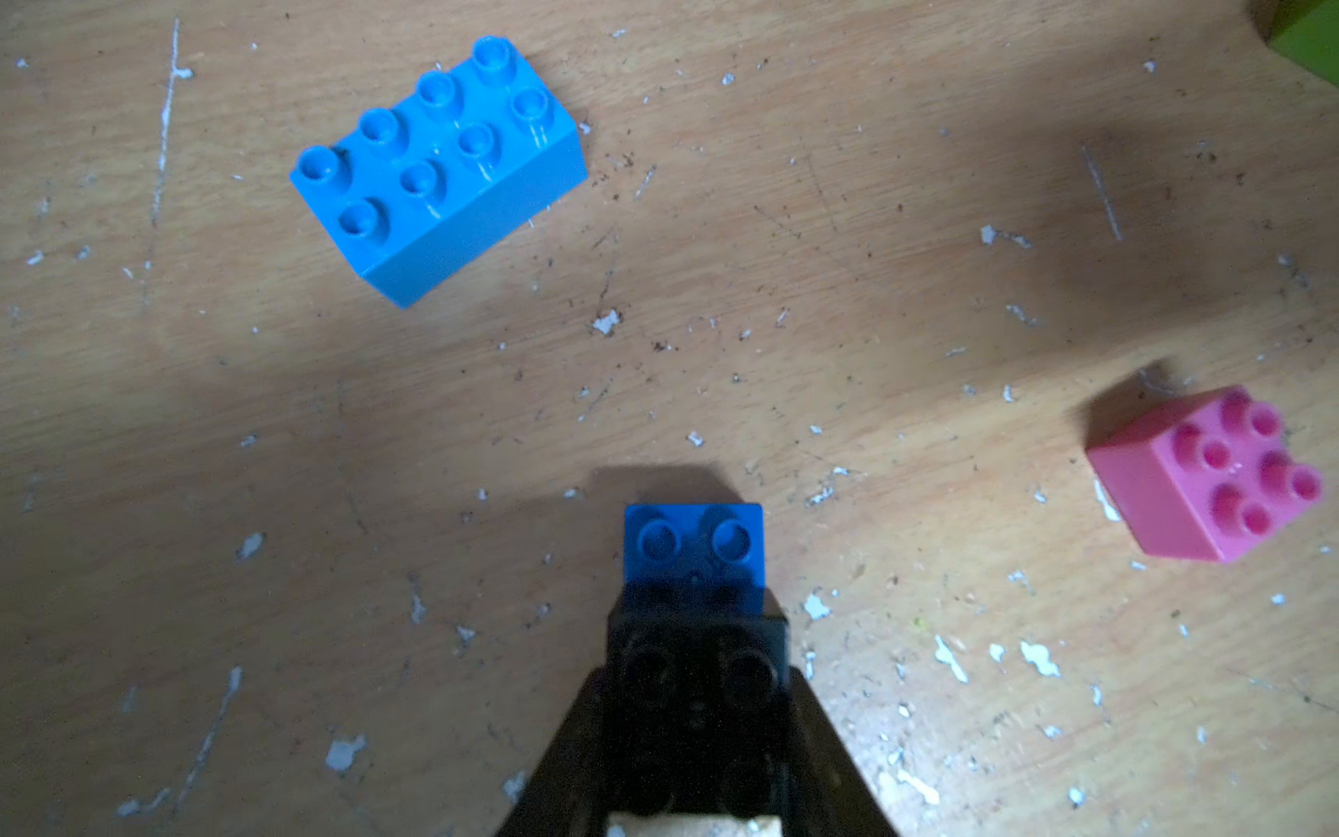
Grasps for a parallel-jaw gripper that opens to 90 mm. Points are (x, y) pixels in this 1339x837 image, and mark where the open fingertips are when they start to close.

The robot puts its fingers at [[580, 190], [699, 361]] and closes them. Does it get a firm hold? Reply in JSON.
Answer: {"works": false, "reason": "misses"}

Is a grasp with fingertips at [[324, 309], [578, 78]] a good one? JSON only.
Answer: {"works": true}

